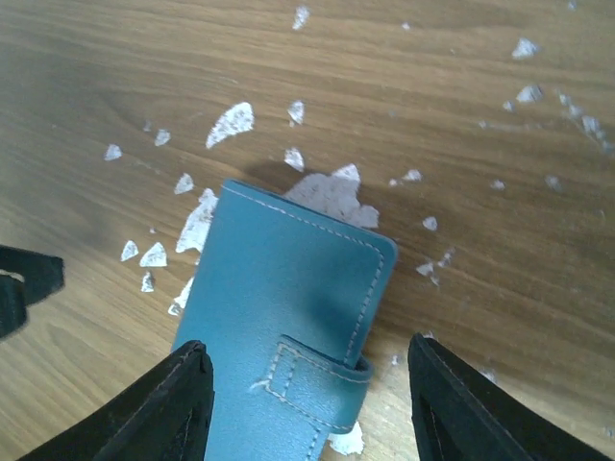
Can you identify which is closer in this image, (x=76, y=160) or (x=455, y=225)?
(x=455, y=225)

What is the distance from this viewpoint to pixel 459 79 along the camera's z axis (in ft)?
0.42

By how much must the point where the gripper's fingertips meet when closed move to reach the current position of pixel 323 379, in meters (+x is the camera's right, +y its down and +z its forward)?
(0.004, 0.014, 0.022)

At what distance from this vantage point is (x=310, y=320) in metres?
0.12

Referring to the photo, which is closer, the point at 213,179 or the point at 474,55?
the point at 474,55

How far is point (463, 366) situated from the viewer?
0.08 m

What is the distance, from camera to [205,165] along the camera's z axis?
0.557ft

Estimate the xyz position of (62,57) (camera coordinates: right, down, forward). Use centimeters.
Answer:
(-14.0, -9.9, 21.1)

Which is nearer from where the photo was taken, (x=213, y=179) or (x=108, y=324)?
(x=213, y=179)

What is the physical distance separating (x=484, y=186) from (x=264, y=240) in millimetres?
76

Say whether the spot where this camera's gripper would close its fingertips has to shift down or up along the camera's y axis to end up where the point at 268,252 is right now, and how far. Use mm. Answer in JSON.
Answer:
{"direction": "up", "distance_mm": 26}

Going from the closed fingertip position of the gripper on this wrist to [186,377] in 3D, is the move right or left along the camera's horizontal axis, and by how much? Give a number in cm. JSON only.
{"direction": "left", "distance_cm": 2.7}

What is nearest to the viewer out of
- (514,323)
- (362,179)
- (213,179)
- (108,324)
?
(514,323)

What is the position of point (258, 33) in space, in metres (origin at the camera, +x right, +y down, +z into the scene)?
(-0.022, -0.085, 0.160)

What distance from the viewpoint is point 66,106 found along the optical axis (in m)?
0.21

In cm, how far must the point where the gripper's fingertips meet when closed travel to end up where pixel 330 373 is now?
2.5

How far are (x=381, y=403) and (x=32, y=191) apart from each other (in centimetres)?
22.4

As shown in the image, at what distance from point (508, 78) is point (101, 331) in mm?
214

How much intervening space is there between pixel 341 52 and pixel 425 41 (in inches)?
1.23

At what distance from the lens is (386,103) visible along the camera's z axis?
13.8cm

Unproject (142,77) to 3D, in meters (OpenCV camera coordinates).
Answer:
(-0.083, -0.077, 0.186)

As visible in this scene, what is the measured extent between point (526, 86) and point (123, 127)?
179 mm

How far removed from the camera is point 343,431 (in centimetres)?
11.8

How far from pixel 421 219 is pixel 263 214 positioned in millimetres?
55

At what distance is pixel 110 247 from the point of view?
193mm

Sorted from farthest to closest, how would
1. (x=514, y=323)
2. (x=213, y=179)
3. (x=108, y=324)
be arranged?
(x=108, y=324)
(x=213, y=179)
(x=514, y=323)

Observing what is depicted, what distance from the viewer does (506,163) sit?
0.399ft
